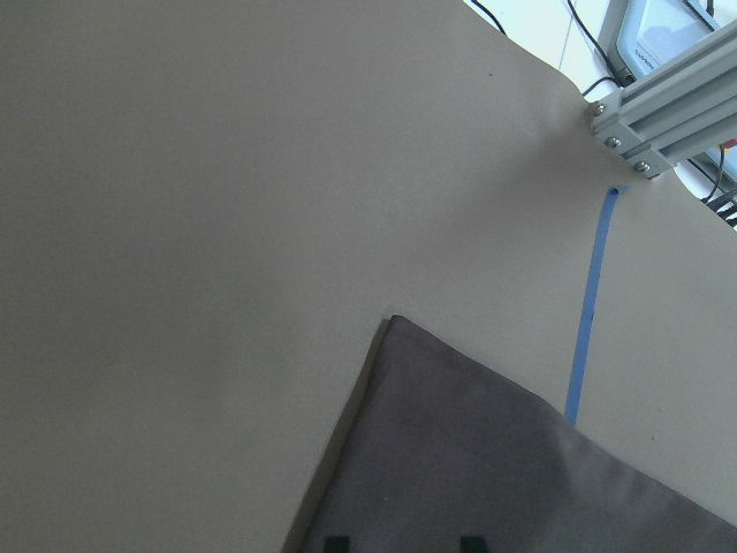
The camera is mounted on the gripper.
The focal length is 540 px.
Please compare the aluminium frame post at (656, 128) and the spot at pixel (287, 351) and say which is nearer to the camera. the spot at pixel (287, 351)
